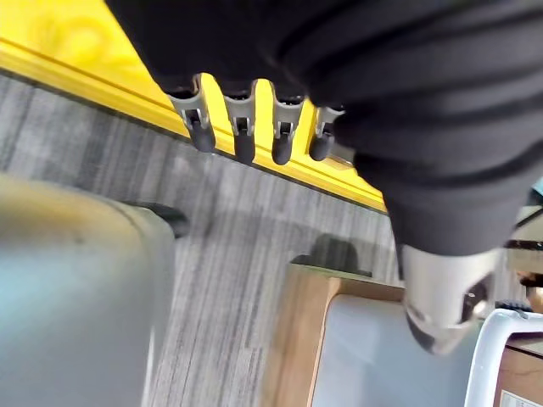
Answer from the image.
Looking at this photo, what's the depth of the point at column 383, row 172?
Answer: ~6.3 centimeters
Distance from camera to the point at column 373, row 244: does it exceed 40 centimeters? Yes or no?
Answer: Yes
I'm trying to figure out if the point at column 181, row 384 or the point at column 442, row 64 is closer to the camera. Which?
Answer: The point at column 442, row 64
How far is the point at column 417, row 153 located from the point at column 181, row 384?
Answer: ~68.6 centimeters
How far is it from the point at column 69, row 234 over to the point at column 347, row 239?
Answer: ~68.2 centimeters
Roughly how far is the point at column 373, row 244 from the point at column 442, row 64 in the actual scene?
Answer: ~81.0 centimeters
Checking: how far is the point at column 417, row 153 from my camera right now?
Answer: ~5.3 centimeters
